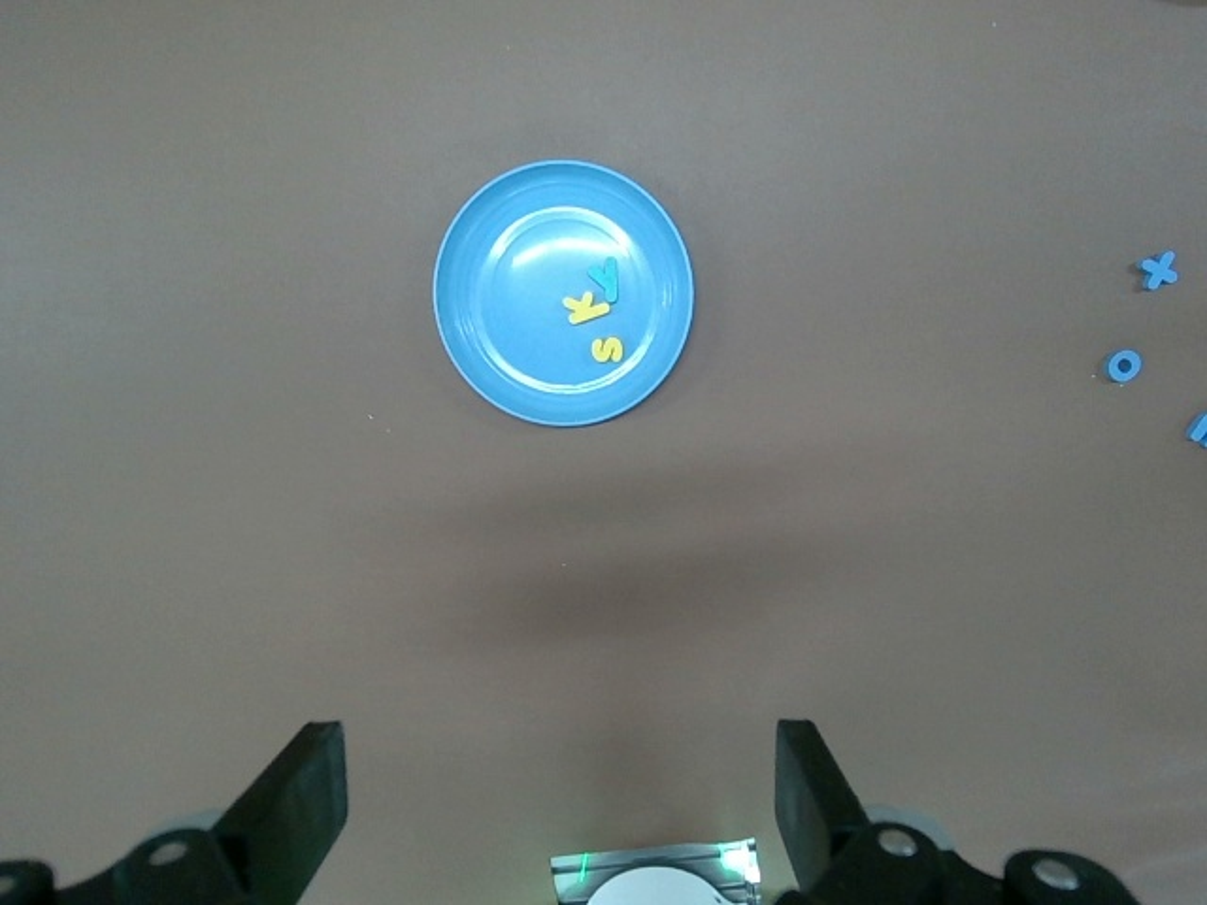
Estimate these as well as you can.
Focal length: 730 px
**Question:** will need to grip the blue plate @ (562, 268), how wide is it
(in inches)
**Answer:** 7.7 in

